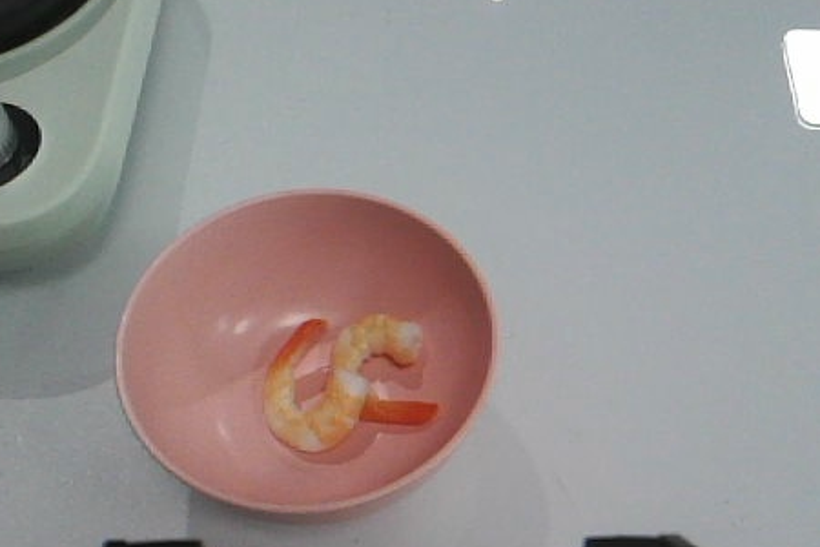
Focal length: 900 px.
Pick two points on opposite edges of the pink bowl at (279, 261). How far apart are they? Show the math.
Real size ≈ 13.2 cm
Edges: (117, 351), (496, 351)
Size in pixels = 496 - 117 = 379 px
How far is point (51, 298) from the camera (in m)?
0.402
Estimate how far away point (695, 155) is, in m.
0.434
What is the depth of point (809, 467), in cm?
34.9
